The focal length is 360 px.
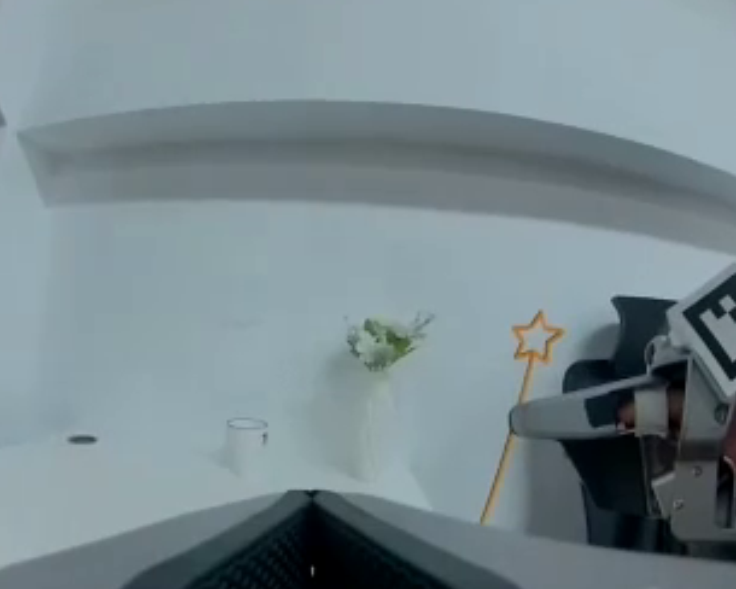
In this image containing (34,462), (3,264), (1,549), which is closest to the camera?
(1,549)

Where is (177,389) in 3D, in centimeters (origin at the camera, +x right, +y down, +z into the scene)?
(-40.7, 20.6, 69.8)

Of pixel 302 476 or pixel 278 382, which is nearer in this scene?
pixel 302 476

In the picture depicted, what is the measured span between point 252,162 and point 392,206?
0.33m

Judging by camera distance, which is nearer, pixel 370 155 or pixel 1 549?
pixel 1 549

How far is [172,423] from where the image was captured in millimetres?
687

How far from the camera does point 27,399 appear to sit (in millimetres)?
637

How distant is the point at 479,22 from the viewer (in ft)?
2.25

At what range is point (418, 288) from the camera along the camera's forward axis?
0.77 m

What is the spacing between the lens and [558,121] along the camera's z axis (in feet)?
2.21

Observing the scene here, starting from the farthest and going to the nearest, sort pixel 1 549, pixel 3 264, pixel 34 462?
pixel 3 264
pixel 34 462
pixel 1 549

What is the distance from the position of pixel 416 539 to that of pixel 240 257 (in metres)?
0.74

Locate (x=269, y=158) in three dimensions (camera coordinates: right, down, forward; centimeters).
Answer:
(-21.7, -31.3, 77.9)

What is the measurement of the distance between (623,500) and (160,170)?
0.97 metres

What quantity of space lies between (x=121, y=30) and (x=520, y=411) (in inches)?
41.50

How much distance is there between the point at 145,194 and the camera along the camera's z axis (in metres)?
0.75

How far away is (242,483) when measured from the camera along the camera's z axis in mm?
549

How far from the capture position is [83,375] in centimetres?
67.9

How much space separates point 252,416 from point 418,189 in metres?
0.61

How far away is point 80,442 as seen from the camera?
1.889ft

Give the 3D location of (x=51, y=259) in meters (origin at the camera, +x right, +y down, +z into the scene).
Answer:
(-0.783, -0.099, 0.706)

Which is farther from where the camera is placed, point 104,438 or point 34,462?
point 104,438

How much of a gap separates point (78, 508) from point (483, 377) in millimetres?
759
